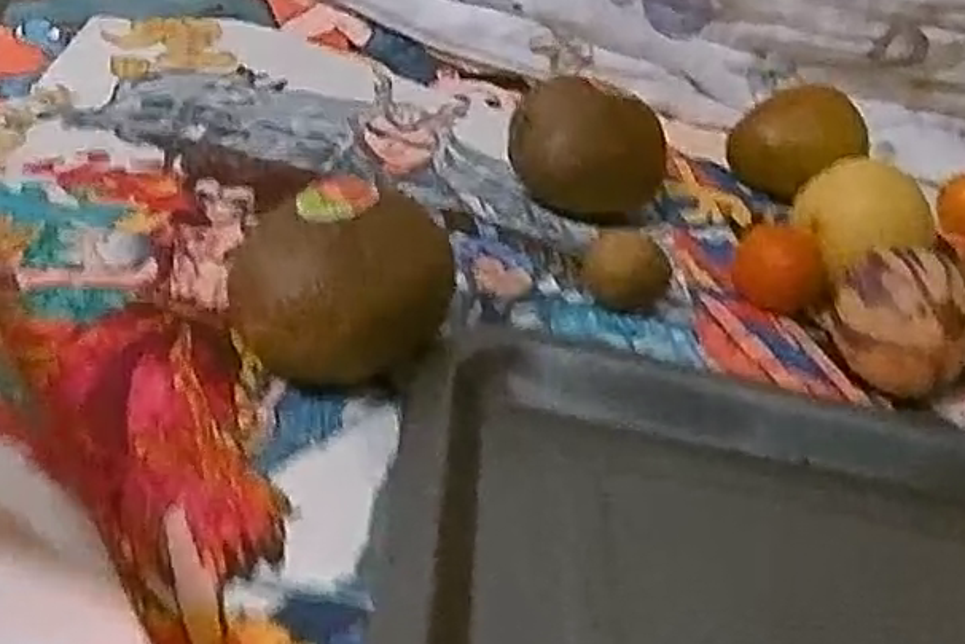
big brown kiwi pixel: column 341, row 290
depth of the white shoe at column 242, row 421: not in the image
